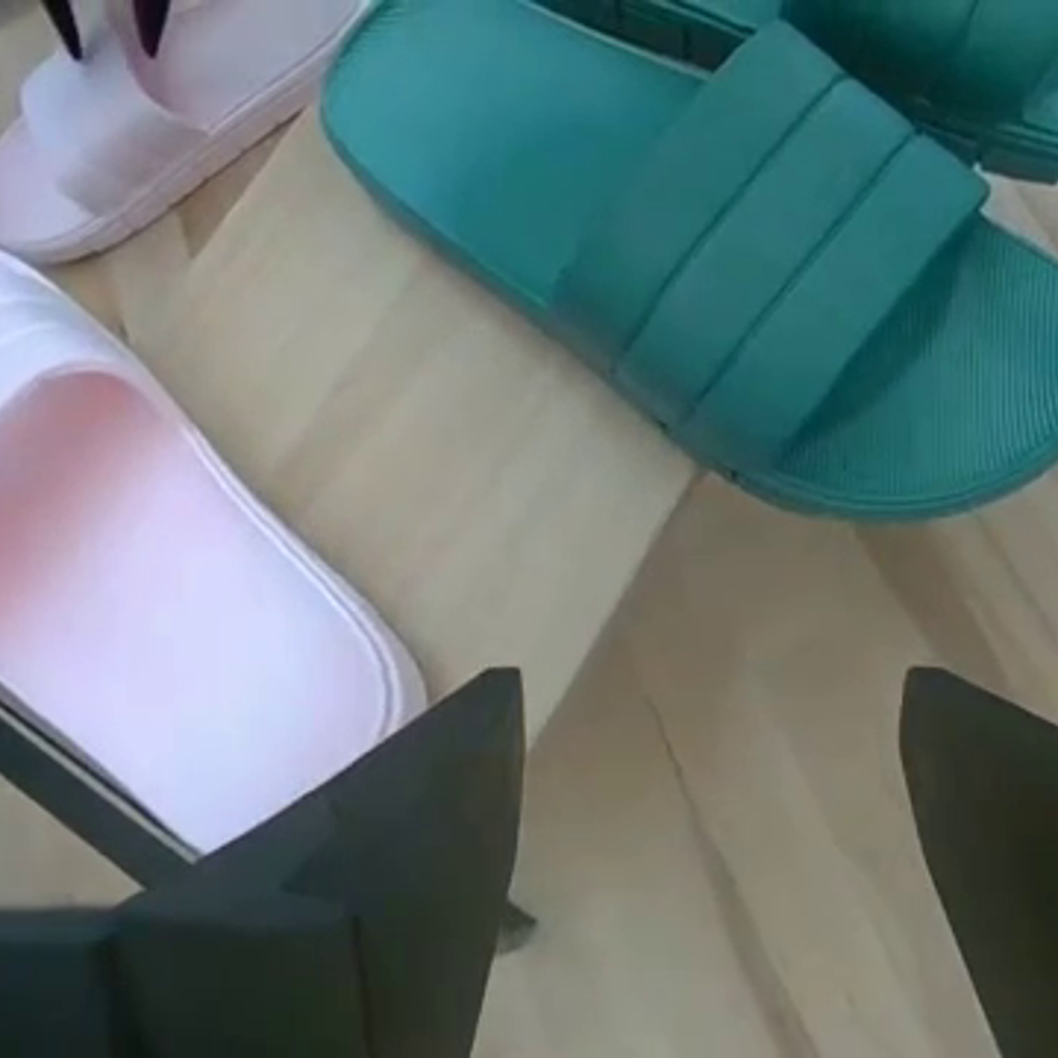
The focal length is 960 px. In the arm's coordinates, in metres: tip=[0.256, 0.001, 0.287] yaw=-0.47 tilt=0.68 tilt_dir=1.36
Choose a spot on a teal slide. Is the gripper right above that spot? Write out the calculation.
Teal slide: pixel (724, 221)
Spot straight below the gripper: (813, 794)
Error right in the picture ~ -0.009 m
Error up in the picture ~ 0.132 m
Picture right, in the arm's axes = (cos(yaw), sin(yaw)) = (cos(-0.47), sin(-0.47)) = (0.892, -0.453)
Picture up, in the arm's axes = (-sin(yaw), cos(yaw)) = (0.453, 0.892)
Move = error right * picture right + error up * picture up = -0.009 * (0.892, -0.453) + 0.132 * (0.453, 0.892) = (0.052, 0.122) m
New position = tip + move = (0.256, 0.001) + (0.052, 0.122) = (0.308, 0.123) m
Distance to move = sqrt(0.052**2 + 0.122**2) = 0.133 m
Lined up (within 0.02 m)? 0.133 >= 0.02, so no
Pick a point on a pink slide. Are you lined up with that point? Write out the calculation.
Pink slide: pixel (66, 548)
Spot straight below the gripper: (813, 794)
Error right in the picture ~ -0.203 m
Error up in the picture ~ 0.063 m
Picture right, in the arm's axes = (cos(yaw), sin(yaw)) = (cos(-0.47), sin(-0.47)) = (0.892, -0.453)
Picture up, in the arm's axes = (-sin(yaw), cos(yaw)) = (0.453, 0.892)
Move = error right * picture right + error up * picture up = -0.203 * (0.892, -0.453) + 0.063 * (0.453, 0.892) = (-0.153, 0.148) m
New position = tip + move = (0.256, 0.001) + (-0.153, 0.148) = (0.103, 0.149) m
Distance to move = sqrt((-0.153)**2 + 0.148**2) = 0.213 m
Lined up (within 0.02 m)? 0.213 >= 0.02, so no
